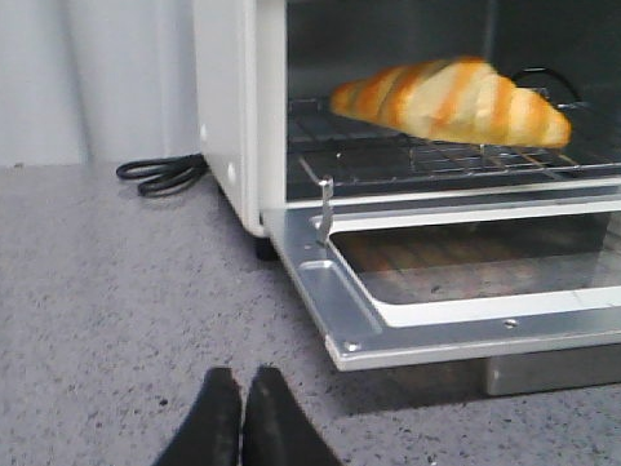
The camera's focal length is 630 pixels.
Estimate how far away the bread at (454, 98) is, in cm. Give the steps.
Actual size ≈ 13.9 cm
Edge pixels: (335, 91), (550, 105)
Size in pixels = √((550 - 335)² + (105 - 91)²) = 215 px
Distance = focal length · actual size / size in pixels = 630 · 13.9 / 215 = 40.7 cm
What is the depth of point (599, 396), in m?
0.29
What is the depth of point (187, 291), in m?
0.39
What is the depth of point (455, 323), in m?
0.29
